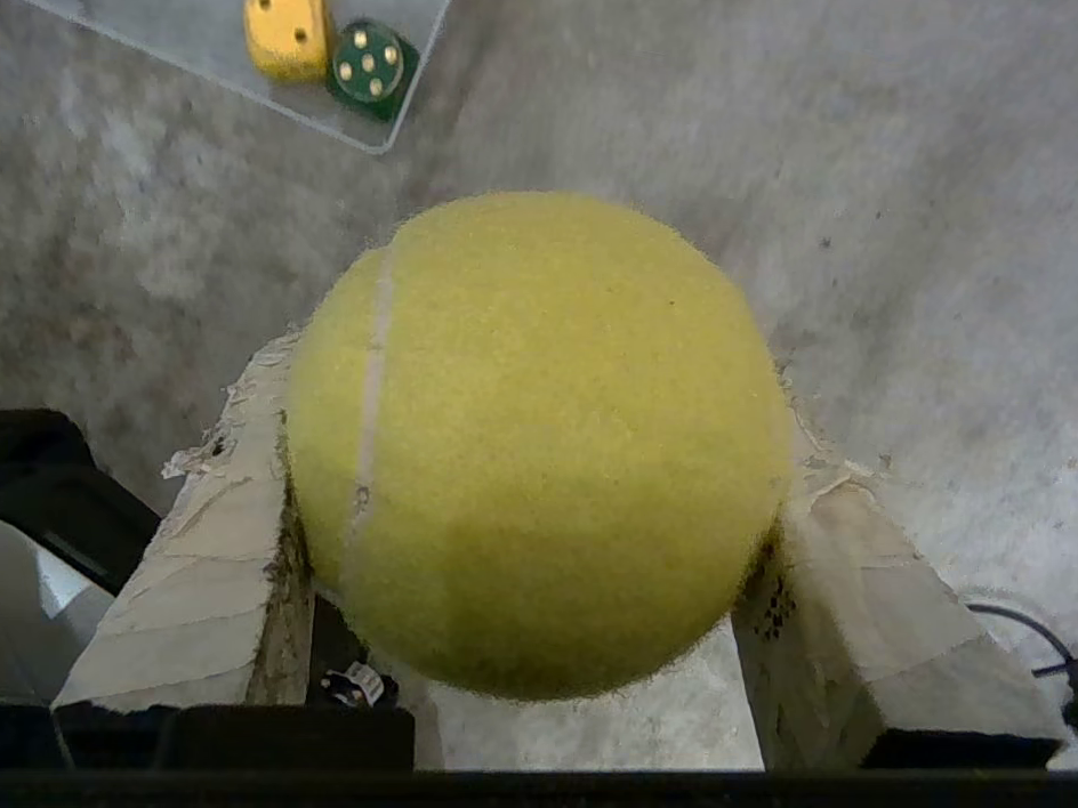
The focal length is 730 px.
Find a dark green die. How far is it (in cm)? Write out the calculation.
Location: (372, 64)
Edges: (334, 52), (410, 83)
Size in pixels = √((410 - 334)² + (83 - 52)²) = 82 px
Physical size ≈ 5.2 cm
Distance = focal length × physical size / size in pixels = 730 × 5.2 / 82 = 46.3 cm
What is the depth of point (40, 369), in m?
0.565
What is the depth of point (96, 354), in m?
0.561
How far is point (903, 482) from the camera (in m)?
0.559
